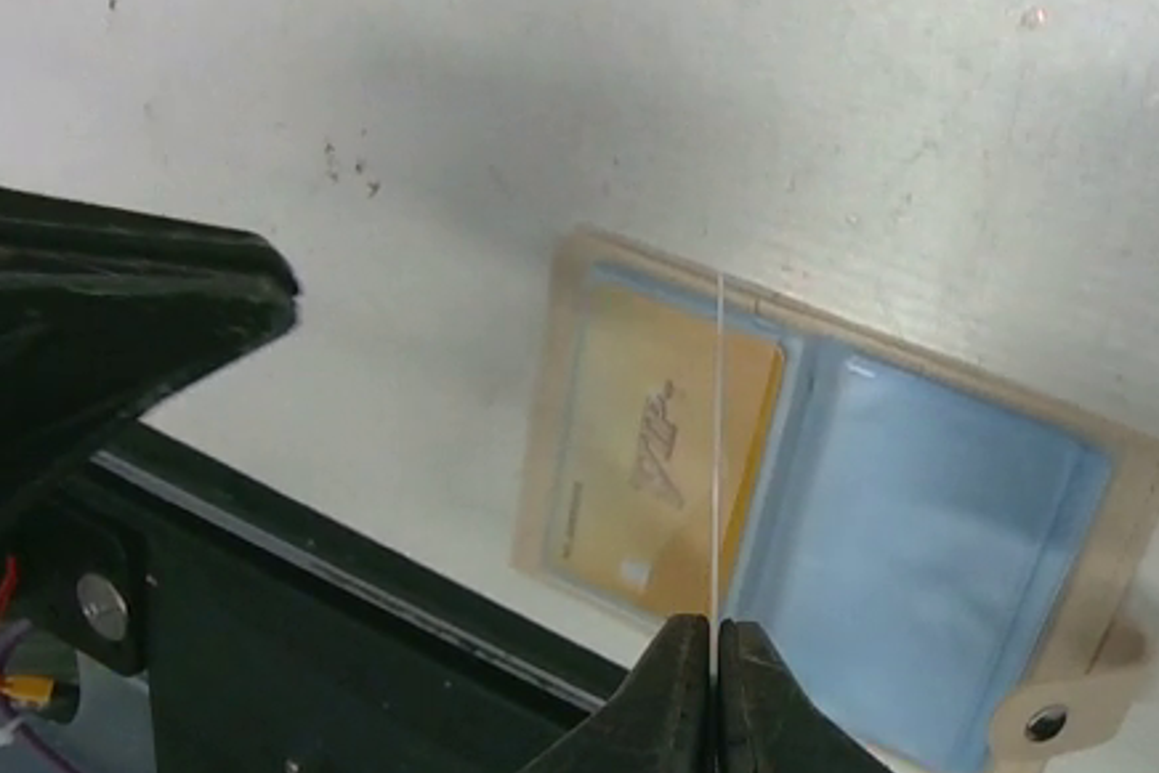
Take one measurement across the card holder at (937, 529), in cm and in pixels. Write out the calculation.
Actual span ≈ 17.1 cm
Edges: (532, 415), (1144, 646)
Span in pixels = √((1144 − 532)² + (646 − 415)²) = 654 px
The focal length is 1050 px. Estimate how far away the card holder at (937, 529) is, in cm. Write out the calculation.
Depth = focal length × actual span / span in pixels = 1050 × 17.1 / 654 = 27.5 cm
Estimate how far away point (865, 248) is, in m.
0.24
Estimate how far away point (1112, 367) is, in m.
0.22
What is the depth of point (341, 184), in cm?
30.3
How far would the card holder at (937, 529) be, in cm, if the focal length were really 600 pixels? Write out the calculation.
Depth = focal length × actual span / span in pixels = 600 × 17.1 / 654 = 15.7 cm
